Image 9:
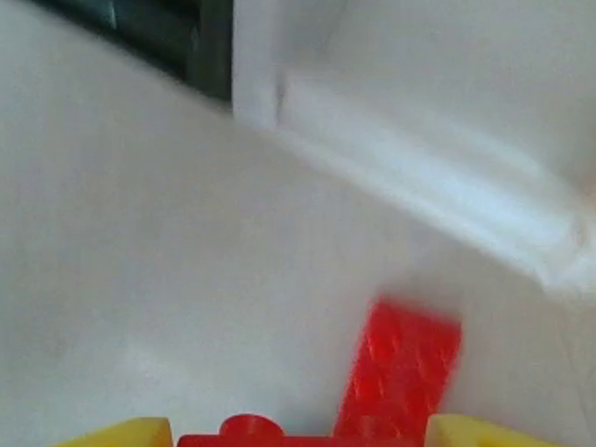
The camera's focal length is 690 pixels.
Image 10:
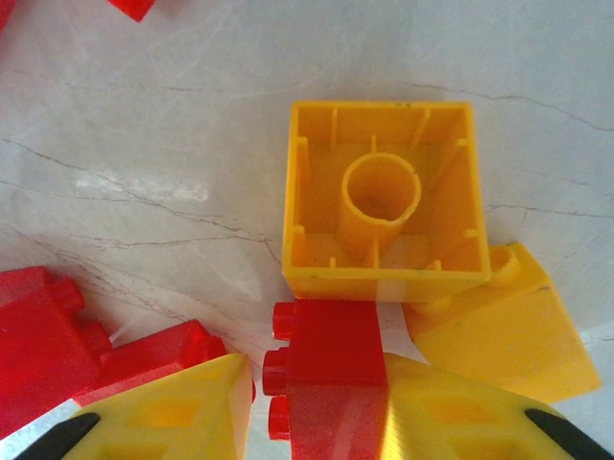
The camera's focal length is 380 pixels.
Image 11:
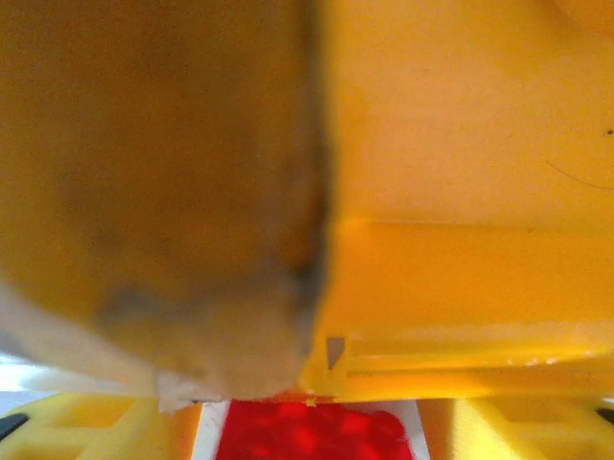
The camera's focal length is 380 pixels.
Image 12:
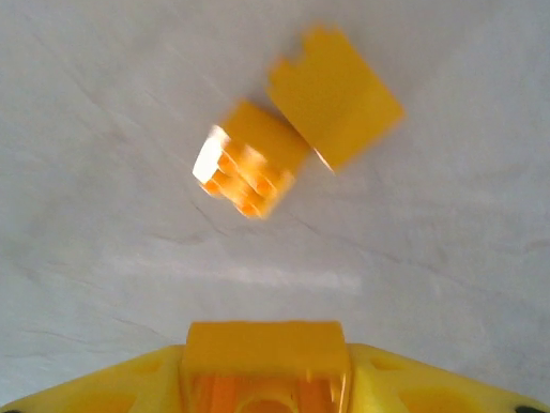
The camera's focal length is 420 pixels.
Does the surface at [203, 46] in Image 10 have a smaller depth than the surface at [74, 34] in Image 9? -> yes
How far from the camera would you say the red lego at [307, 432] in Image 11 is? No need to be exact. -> 4 in
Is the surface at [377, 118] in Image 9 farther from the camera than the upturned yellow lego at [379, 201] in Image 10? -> yes
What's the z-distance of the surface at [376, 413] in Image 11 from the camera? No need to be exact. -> 4 in
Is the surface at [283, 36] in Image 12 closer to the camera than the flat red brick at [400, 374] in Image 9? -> yes
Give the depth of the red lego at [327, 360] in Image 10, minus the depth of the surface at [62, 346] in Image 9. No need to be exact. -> -8 in
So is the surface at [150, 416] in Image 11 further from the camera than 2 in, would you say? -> yes
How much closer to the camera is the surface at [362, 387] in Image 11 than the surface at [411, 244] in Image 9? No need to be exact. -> 7 in
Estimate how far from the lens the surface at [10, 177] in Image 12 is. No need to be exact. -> 7 in
